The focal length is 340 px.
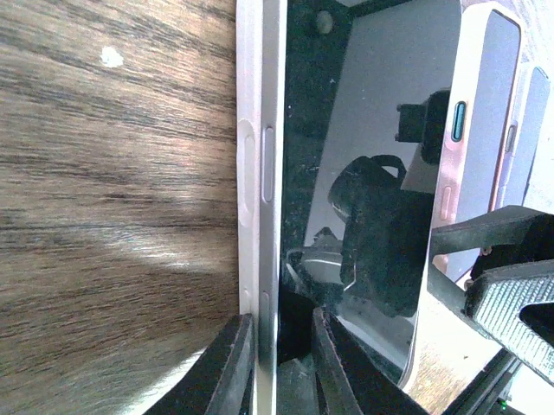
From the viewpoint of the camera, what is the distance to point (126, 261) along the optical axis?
75 millimetres

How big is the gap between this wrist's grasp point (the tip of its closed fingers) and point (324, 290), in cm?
1.7

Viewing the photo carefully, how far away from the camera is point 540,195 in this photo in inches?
15.45

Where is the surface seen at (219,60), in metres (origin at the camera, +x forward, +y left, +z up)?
(0.080, 0.015, 0.036)

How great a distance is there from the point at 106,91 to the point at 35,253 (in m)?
0.034

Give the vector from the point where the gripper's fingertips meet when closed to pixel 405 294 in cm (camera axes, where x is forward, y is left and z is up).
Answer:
(3.1, -4.6, 0.3)

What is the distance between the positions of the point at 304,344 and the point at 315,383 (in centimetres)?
1.7

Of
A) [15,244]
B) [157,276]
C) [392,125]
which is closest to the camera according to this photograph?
[15,244]

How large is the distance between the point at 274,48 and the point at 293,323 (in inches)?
2.71

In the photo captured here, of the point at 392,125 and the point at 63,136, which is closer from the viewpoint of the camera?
the point at 63,136

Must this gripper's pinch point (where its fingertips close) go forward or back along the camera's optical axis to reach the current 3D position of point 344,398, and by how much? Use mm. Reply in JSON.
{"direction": "back", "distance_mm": 40}

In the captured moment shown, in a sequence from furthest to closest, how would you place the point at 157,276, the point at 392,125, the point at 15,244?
the point at 392,125 → the point at 157,276 → the point at 15,244

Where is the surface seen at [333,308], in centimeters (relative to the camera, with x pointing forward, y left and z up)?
(10.1, -1.6, -2.9)

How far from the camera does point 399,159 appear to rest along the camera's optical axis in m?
0.107

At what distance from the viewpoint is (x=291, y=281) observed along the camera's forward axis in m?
0.088

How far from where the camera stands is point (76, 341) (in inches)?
2.79

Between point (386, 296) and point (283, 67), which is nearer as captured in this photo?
point (283, 67)

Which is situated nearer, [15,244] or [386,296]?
[15,244]

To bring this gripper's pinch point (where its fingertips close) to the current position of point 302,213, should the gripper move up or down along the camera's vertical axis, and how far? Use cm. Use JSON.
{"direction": "up", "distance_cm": 3.4}

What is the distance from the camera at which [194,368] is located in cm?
6.3

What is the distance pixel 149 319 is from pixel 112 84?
0.054 metres

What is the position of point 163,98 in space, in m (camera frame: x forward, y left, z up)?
(0.073, 0.025, 0.024)

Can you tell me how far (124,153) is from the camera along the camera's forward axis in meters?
0.070

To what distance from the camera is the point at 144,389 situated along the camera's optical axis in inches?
3.34

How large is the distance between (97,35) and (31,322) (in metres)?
0.056

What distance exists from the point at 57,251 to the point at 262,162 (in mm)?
47

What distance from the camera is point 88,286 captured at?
0.070 meters
